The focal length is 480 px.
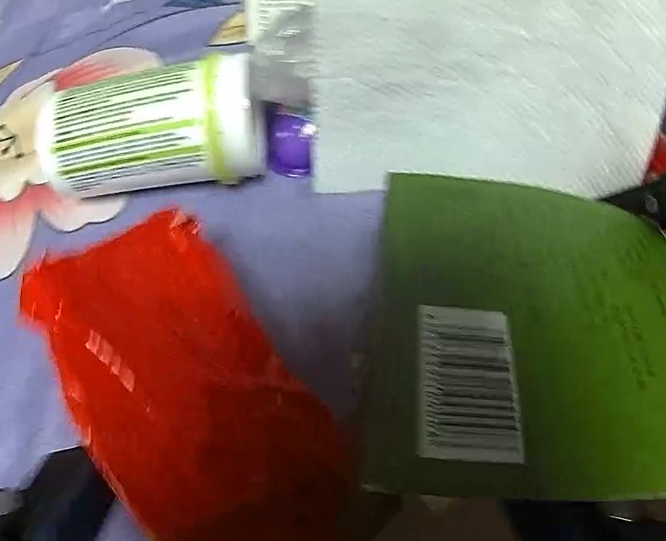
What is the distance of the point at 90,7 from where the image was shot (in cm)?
28.3

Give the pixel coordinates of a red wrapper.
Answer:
(195, 368)

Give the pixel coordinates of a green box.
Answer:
(555, 335)

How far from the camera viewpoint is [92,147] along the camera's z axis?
0.538 feet

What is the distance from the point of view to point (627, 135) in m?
0.158

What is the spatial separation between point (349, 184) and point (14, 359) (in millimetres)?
157

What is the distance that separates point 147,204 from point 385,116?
108 mm

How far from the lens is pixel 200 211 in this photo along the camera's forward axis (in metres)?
0.196

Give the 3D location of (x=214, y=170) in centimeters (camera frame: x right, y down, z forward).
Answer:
(-4.5, -3.8, 17.8)

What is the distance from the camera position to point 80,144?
16.3cm

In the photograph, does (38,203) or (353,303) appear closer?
(353,303)

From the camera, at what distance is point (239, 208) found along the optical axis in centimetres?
19.7

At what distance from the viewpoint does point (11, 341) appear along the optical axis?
0.545ft

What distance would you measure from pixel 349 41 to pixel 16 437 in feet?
0.620

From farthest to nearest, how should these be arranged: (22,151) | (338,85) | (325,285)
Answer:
(22,151) → (325,285) → (338,85)

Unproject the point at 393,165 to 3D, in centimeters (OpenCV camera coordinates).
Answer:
(2.4, -4.1, 18.4)

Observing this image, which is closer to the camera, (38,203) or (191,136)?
(191,136)

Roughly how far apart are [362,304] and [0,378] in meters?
0.150

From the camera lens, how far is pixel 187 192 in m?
0.200
